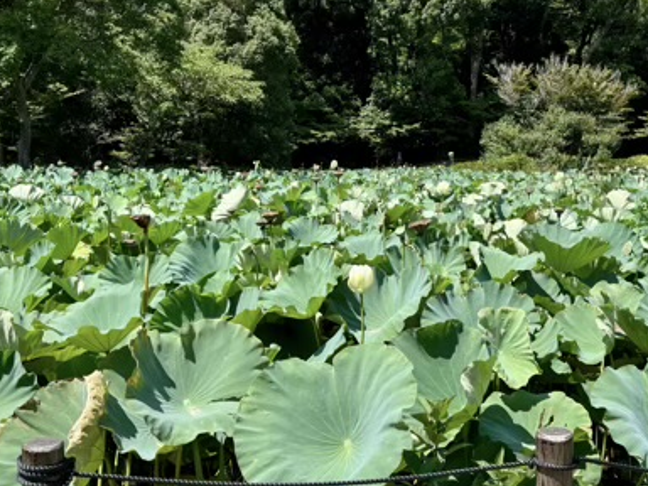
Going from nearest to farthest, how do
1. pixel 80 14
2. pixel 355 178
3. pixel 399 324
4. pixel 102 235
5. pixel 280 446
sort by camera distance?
pixel 280 446, pixel 399 324, pixel 102 235, pixel 355 178, pixel 80 14

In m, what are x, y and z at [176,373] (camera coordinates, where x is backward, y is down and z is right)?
(-2.50, 0.35, -0.40)

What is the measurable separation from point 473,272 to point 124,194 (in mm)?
4124

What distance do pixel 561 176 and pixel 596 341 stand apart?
6084mm

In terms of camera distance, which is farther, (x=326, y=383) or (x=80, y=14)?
(x=80, y=14)

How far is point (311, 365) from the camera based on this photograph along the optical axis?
231 cm

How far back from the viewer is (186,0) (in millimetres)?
27214

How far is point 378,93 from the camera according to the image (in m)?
32.5

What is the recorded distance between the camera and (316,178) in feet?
37.2

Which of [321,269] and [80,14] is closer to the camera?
[321,269]

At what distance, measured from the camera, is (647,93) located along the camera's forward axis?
34848 millimetres

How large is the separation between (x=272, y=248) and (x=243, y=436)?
6.05 ft

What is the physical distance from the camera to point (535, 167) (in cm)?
2220

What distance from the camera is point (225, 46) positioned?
26830 mm

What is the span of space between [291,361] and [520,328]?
869mm

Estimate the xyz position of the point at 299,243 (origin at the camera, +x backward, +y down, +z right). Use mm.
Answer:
(-4403, 5, -114)

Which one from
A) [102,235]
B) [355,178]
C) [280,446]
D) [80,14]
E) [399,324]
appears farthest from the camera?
[80,14]

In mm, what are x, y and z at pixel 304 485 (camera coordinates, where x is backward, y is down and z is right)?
(-2002, 529, -42)

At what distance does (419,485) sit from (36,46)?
17.0 metres

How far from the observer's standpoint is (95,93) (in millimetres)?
26543

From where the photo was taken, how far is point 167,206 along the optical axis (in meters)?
6.69

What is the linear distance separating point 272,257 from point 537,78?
26125mm

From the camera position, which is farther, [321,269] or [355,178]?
[355,178]
